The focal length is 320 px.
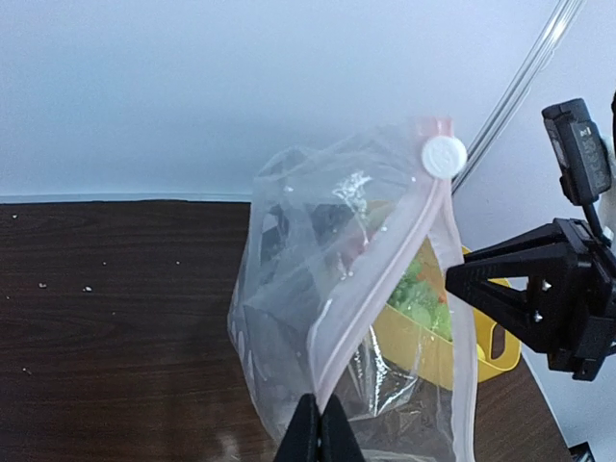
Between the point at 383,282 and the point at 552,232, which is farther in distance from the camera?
the point at 552,232

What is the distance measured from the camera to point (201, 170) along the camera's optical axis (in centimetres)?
53.0

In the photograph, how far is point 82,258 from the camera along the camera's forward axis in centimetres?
38.4

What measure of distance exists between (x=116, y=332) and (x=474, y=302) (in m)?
0.388

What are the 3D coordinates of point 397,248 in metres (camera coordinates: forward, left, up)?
(0.083, -0.022, -0.002)

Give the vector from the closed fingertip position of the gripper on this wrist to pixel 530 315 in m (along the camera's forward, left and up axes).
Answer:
(0.067, -0.127, 0.009)

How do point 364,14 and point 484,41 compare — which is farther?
point 484,41

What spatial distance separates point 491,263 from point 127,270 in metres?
0.436

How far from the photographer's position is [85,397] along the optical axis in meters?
0.272

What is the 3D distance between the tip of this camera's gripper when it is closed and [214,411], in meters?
0.296

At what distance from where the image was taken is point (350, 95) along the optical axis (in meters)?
0.515

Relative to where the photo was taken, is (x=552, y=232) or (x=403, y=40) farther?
(x=403, y=40)

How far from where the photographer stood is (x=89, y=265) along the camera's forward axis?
0.382 meters

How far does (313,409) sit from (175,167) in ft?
1.694

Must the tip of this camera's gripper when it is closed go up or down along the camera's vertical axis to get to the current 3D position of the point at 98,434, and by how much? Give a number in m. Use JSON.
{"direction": "down", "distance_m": 0.157}

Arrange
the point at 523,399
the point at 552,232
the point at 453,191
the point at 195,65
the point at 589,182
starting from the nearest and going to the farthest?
1. the point at 589,182
2. the point at 552,232
3. the point at 195,65
4. the point at 523,399
5. the point at 453,191

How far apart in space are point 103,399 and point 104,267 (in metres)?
0.190

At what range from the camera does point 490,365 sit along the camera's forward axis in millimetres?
351

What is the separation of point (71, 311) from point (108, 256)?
10.2 cm

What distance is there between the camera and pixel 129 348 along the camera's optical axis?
334 millimetres

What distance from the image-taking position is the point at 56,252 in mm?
370

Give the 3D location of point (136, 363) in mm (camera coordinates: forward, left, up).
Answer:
(325, 214, -146)

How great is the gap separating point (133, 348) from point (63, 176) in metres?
0.330

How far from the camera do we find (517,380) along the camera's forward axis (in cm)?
49.9

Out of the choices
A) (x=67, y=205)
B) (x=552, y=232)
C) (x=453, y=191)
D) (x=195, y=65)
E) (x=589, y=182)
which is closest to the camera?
(x=589, y=182)

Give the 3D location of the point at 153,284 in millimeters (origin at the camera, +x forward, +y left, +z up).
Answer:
(406, 224, -60)

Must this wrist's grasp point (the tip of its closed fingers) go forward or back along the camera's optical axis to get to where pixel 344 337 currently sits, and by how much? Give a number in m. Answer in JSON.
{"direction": "back", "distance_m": 0.023}
